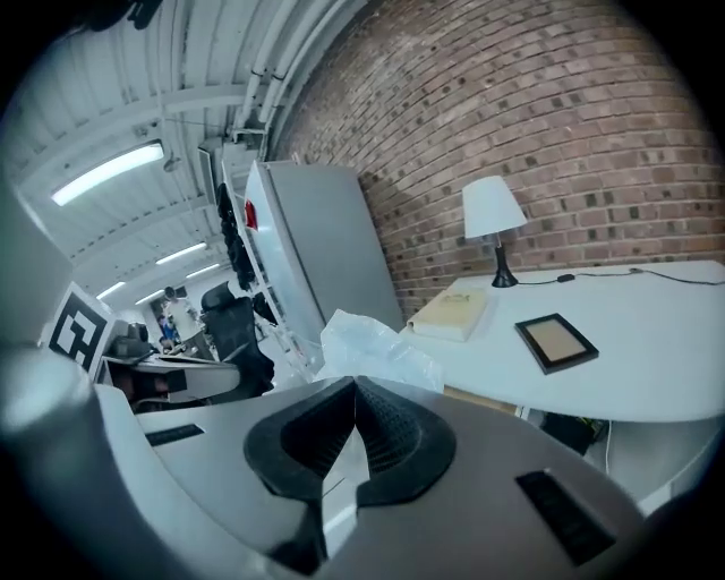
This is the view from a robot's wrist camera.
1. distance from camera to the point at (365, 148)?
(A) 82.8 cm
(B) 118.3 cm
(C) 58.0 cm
(A)
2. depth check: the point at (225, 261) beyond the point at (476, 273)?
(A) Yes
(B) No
(A)
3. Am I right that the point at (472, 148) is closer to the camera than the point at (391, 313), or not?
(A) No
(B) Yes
(B)
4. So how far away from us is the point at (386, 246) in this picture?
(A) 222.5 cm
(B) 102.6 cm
(B)
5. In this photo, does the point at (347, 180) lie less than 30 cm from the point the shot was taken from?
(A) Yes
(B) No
(B)
